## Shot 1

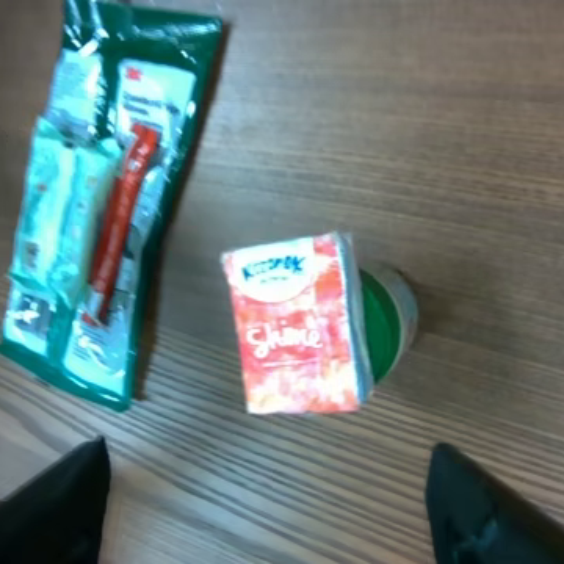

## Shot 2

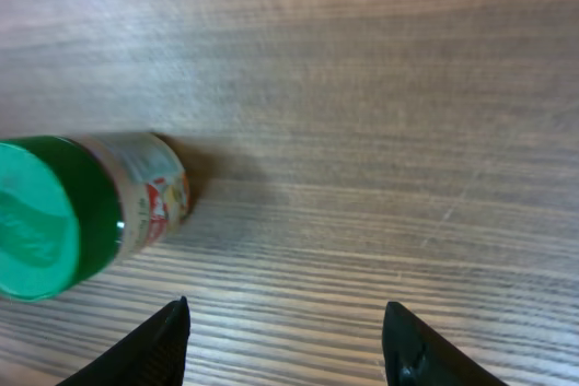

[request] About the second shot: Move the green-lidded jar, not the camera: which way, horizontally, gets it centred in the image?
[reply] right
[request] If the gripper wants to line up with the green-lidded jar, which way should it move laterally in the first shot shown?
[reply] right
